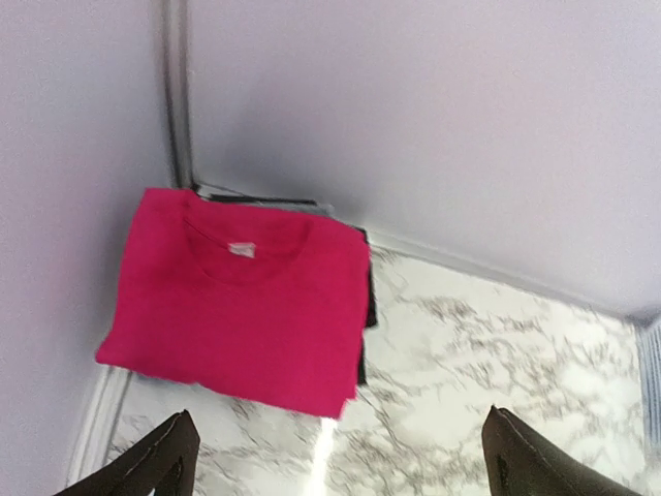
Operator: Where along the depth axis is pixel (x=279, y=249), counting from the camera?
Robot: 37.5 cm
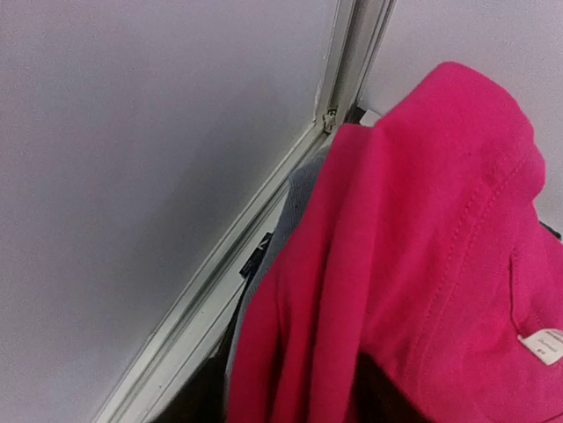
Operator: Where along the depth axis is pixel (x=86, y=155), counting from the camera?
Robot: 8.3 cm
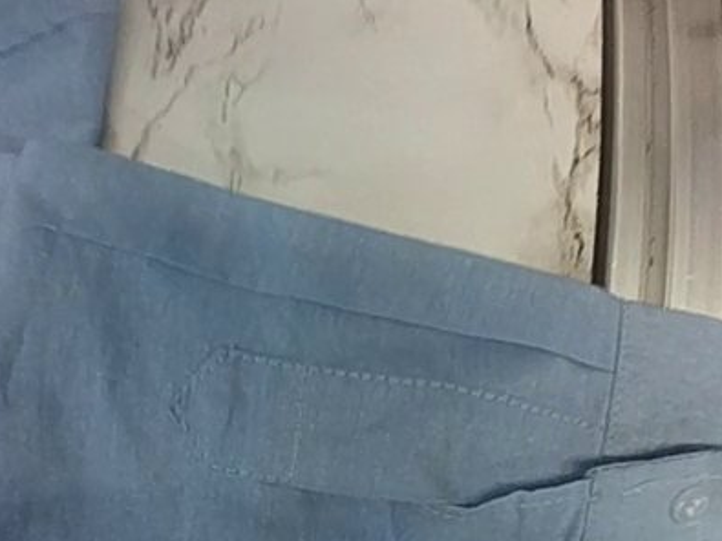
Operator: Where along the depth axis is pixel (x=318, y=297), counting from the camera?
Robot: 14.6 cm
